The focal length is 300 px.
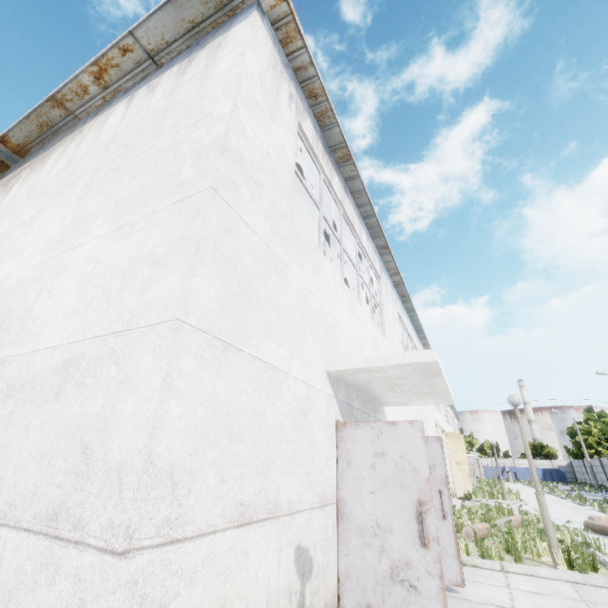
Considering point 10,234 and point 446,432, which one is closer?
point 10,234

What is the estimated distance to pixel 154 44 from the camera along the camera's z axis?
5383 millimetres

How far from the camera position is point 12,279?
424 cm

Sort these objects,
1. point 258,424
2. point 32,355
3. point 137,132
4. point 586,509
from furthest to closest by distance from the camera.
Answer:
point 586,509, point 137,132, point 32,355, point 258,424

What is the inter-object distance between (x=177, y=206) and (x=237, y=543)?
2.90 metres

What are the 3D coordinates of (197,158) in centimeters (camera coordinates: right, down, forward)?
(-112, -153, 318)

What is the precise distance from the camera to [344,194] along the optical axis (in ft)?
24.0

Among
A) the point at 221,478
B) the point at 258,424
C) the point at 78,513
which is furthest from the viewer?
the point at 258,424

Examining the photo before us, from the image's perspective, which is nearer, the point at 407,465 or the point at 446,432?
the point at 407,465

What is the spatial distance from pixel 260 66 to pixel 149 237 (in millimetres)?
3138

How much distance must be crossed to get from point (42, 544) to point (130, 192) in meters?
3.35

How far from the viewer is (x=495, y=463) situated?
196 feet

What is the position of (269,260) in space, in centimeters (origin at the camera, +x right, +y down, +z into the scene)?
(-40, -50, 349)

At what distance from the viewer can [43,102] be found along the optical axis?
6.69 meters

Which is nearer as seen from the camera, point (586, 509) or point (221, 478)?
point (221, 478)

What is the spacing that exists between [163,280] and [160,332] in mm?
484

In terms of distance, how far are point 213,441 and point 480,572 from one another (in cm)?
674

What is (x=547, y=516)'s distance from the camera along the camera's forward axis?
655 centimetres

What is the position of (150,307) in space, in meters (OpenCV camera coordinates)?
(-1.21, 0.03, 2.39)

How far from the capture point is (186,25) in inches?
199

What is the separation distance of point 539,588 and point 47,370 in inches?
311

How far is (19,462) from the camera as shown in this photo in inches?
90.9

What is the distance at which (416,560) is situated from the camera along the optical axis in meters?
3.33
